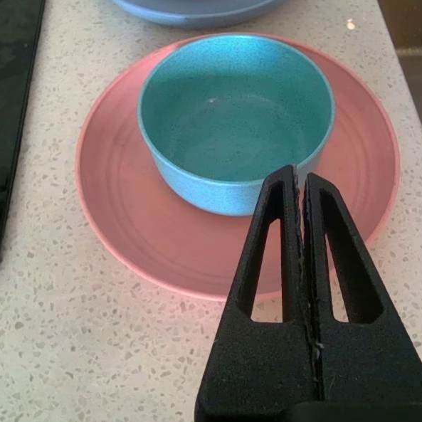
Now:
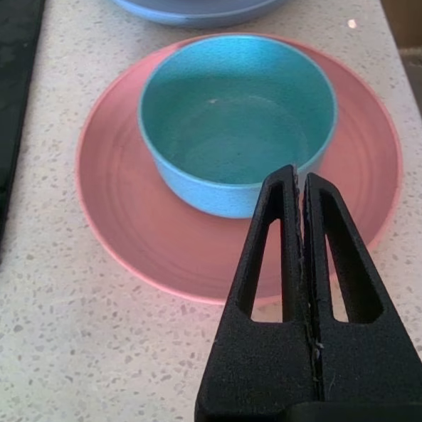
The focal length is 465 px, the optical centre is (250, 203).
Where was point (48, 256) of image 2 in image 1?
[48, 254]
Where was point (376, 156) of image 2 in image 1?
[373, 154]
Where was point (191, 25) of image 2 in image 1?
[189, 25]
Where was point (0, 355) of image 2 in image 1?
[1, 352]
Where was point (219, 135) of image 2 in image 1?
[218, 134]
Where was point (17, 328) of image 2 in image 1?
[18, 325]
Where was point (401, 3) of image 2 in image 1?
[399, 3]
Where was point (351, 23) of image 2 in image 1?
[349, 24]
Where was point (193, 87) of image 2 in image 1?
[192, 87]
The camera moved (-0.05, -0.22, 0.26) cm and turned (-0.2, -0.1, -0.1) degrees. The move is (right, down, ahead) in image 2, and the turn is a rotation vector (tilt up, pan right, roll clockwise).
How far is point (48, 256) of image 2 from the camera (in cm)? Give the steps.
Match in image 1: (48, 254)
Lens distortion: small
Without the rotation = (48, 254) rotated by (0.2, 0.1, 0.1) degrees = (49, 252)
Disparity in y = 252 - 256 = -4 px, too small to triangulate
Depth by eye ≈ 28.6 cm
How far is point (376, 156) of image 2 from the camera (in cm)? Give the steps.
Match in image 1: (373, 154)
Lens distortion: small
Without the rotation = (373, 154) rotated by (0.2, 0.1, 0.1) degrees = (374, 153)
Disparity in y = 153 - 156 = -3 px, too small to triangulate
Depth by eye ≈ 30.0 cm
